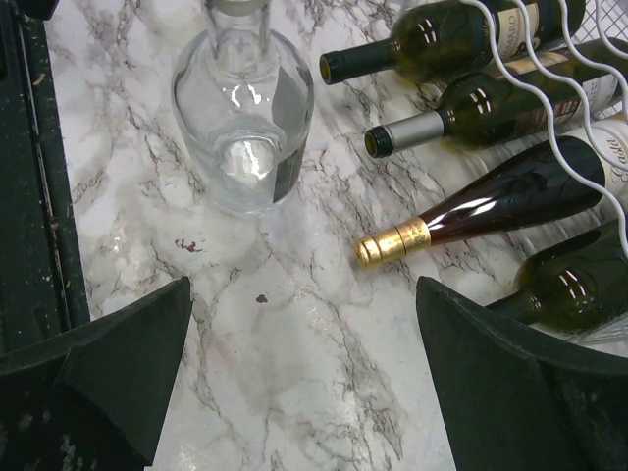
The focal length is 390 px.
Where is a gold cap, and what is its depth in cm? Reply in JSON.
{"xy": [378, 249], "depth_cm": 32.6}
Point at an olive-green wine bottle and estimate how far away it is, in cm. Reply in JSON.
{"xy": [572, 285], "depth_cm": 29.9}
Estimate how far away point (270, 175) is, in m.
0.269
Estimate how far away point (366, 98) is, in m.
0.424
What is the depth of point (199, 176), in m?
0.371
